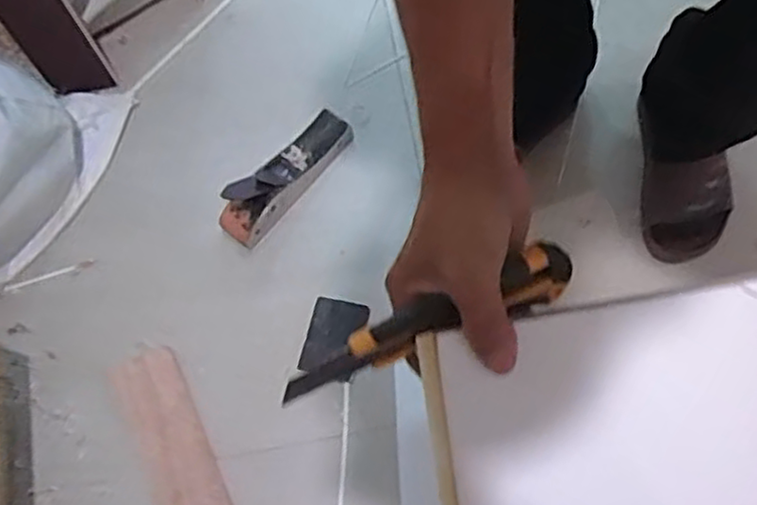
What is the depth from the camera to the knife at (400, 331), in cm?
39.3
